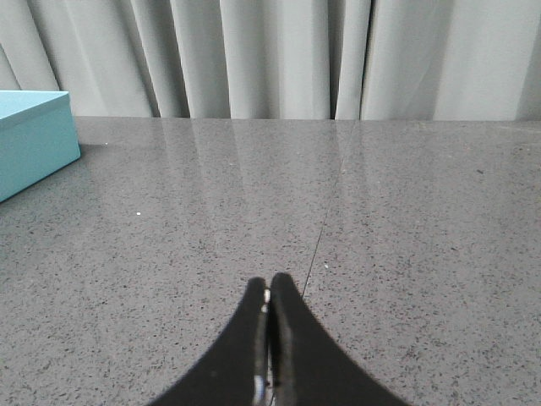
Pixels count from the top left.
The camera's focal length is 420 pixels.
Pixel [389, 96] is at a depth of 68 cm.
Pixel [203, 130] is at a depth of 73 cm.
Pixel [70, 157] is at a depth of 64 cm.
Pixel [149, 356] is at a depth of 30 cm.
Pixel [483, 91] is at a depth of 65 cm.
